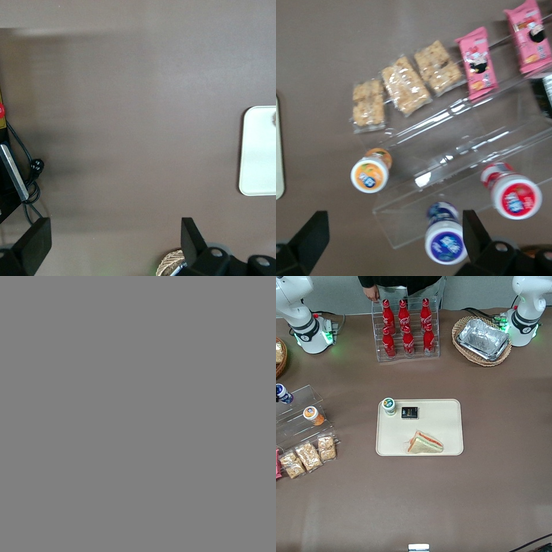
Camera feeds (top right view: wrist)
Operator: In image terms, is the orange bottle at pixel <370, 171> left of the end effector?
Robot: Yes
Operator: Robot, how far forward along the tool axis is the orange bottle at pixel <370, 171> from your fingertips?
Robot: Around 193 millimeters
